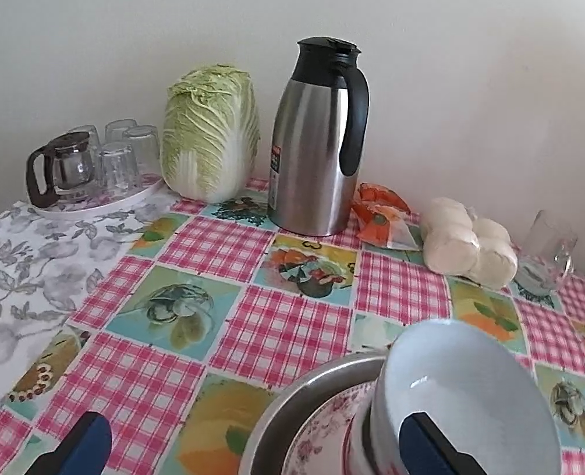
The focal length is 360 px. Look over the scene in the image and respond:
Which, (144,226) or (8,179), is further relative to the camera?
(8,179)

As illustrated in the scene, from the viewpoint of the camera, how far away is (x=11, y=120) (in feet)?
2.306

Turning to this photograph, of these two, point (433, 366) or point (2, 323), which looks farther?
point (2, 323)

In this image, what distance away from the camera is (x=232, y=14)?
542 millimetres

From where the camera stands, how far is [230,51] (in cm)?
57.7

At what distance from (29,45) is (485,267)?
1022 mm

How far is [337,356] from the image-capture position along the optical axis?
13.12 inches

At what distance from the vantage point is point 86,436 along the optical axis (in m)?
0.075

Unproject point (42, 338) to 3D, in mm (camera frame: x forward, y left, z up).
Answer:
(298, 263, -95)

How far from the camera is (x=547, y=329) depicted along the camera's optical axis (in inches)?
16.05

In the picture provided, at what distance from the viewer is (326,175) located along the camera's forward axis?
18.58 inches

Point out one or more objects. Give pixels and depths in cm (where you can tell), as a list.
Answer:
- tray (114, 204): 51.6 cm
- tabletop (160, 358): 30.2 cm
- metal pan (272, 439): 20.1 cm
- steel jug (321, 139): 45.0 cm
- cabbage (211, 134): 46.9 cm
- small glass pot (63, 168)

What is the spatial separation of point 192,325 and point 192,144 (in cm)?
26.0

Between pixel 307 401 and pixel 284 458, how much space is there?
0.049m

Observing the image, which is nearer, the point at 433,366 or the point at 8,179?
the point at 433,366

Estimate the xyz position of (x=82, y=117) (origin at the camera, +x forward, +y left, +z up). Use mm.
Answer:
(680, 456, 299)

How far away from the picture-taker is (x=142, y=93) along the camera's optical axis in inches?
25.11

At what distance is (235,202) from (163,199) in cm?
11.8
